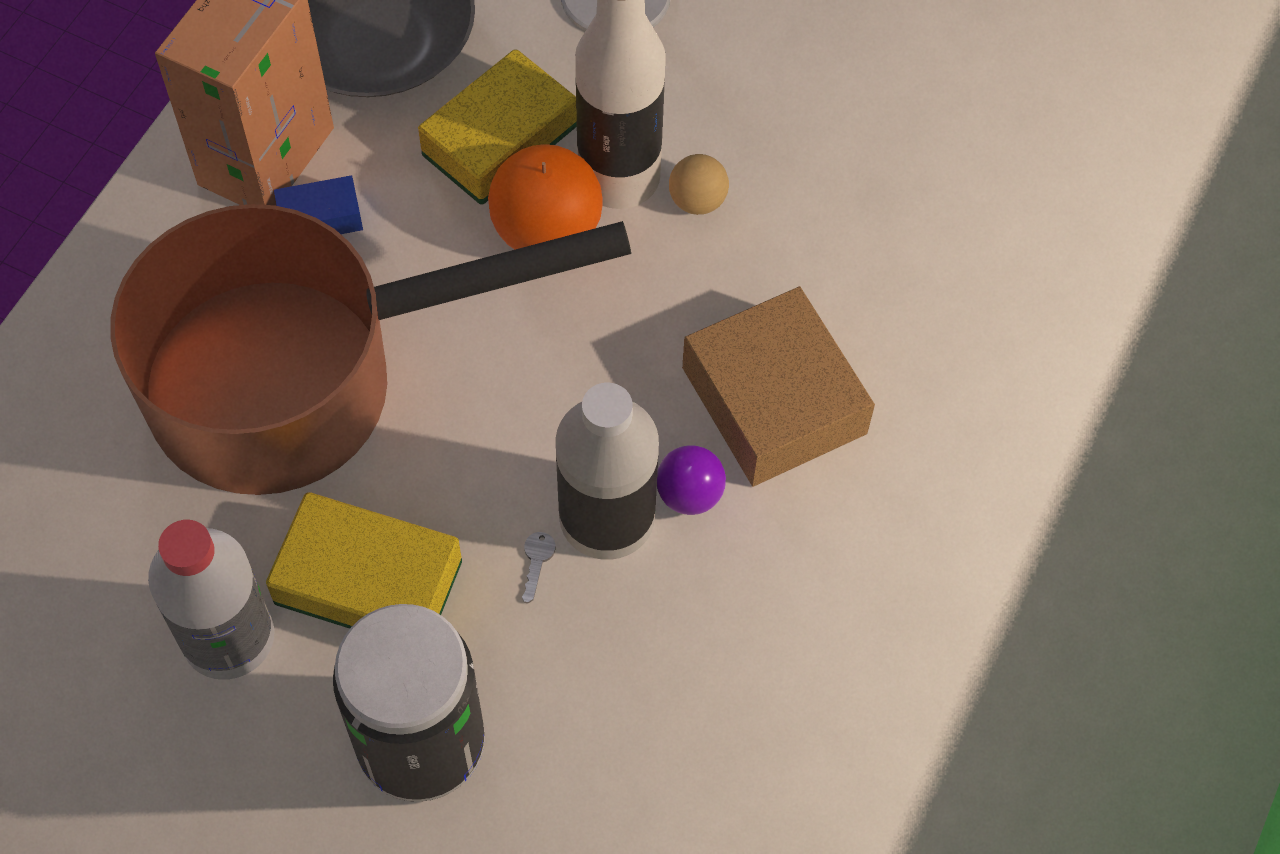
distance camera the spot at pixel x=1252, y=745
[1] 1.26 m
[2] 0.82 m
1
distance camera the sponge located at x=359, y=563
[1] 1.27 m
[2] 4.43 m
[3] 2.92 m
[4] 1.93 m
1
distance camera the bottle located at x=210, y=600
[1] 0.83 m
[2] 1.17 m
2
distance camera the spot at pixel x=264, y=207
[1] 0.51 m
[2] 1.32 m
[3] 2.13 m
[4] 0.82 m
2
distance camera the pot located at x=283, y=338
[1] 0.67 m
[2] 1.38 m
2
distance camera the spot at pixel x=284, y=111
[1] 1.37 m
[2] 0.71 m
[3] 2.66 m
1
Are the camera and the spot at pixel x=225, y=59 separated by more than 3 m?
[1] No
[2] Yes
1
